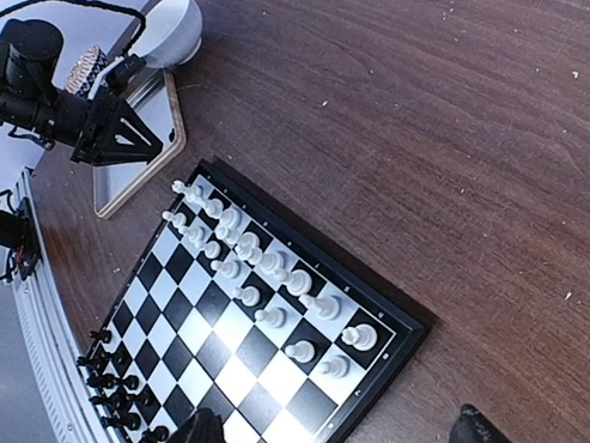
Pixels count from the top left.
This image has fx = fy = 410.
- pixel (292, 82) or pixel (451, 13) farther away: pixel (292, 82)
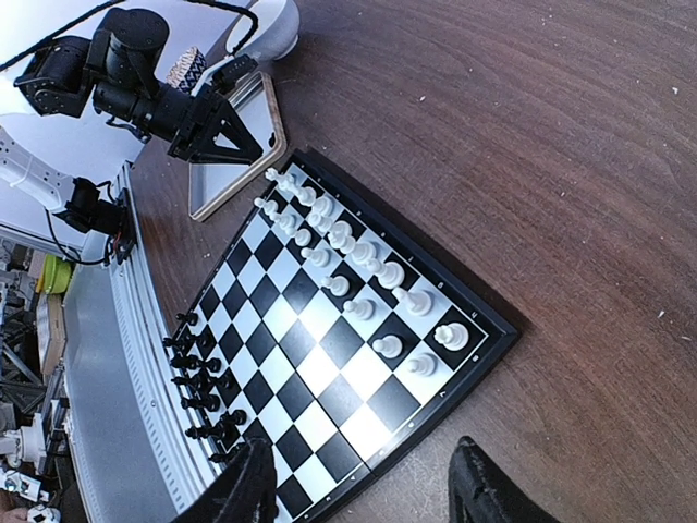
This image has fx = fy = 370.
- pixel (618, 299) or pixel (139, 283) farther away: pixel (139, 283)
